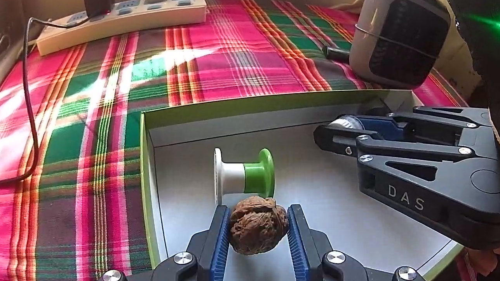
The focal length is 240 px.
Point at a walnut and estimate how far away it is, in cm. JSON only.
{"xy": [258, 224], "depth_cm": 9.8}
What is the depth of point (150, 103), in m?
0.182
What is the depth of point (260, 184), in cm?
12.7
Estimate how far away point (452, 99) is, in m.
0.304
